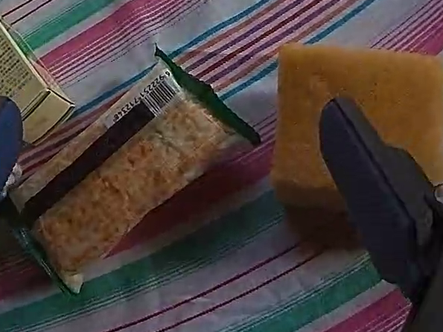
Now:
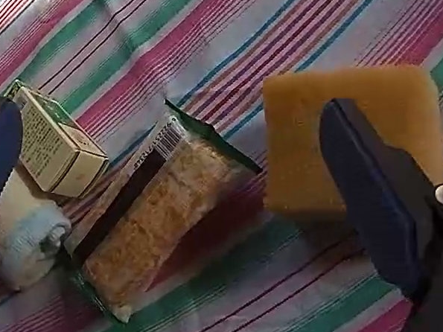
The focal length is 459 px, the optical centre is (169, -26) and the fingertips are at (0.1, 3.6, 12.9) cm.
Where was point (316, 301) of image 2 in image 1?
[294, 289]
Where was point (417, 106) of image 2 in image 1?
[432, 93]
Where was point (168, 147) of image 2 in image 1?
[158, 101]
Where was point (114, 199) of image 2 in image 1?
[84, 151]
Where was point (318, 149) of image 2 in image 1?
[318, 140]
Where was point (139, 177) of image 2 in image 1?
[118, 131]
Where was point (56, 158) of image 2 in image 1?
[21, 95]
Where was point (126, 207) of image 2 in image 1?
[99, 162]
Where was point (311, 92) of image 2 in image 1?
[329, 66]
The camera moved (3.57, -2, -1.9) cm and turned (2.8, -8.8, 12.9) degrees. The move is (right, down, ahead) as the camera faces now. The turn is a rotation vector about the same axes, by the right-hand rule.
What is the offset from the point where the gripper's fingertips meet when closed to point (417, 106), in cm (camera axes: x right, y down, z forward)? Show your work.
Same point in image 1: (432, 93)
Lens distortion: too large to triangulate
Depth ≈ 13.3 cm
Right of the camera ≈ 8.3 cm
Down from the camera ≈ 4.4 cm
From the fingertips = (right, down, depth) − fingertips = (8.3, 4.4, 13.3) − (0.1, 3.6, 12.9) = (8.2, 0.8, 0.4) cm
Between the fingers? no
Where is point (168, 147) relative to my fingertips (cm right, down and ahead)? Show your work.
Same point in image 1: (158, 101)
Lens distortion: small
With the camera's turn undone = (158, 101) rotated by (-2.8, 8.8, -12.9) degrees = (261, 118)
Shift in x = 261 − 168 = 93 px
Pixels from centre = 261 − 169 = 92 px
Depth = (focal length × move right − pixels from centre × move ahead) / shift = (459 × 3.57 − 92 × (-1.9)) / 93 = (1638.63 − (-174.8)) / 93 = 1813.43 / 93 = 19.5 cm
Right of the camera ≈ 0.0 cm
Down from the camera ≈ 7.8 cm
From the fingertips = (right, down, depth) − fingertips = (0.0, 7.8, 19.5) − (0.1, 3.6, 12.9) = (-0.1, 4.2, 6.6) cm
Between the fingers? no
